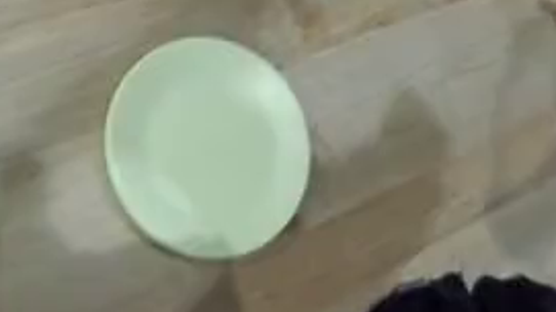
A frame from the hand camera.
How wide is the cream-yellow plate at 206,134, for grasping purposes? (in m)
0.112 m

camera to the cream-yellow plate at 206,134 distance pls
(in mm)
389 mm

